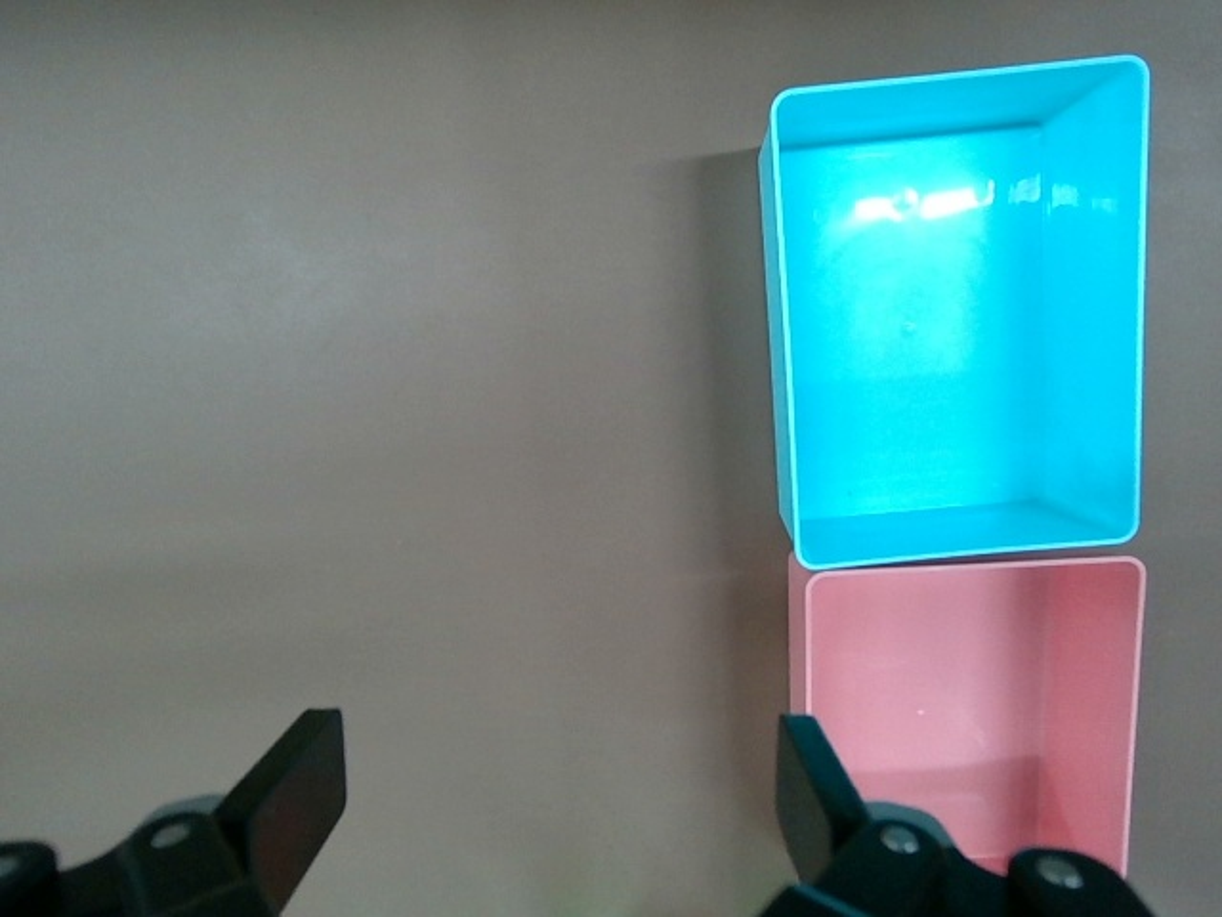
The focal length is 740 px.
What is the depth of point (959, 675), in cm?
63.4
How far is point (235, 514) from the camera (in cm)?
62.2
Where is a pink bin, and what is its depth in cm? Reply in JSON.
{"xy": [969, 688], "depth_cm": 63.6}
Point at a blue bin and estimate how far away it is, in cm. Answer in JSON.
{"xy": [957, 214], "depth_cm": 57.7}
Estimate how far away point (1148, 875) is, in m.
0.661
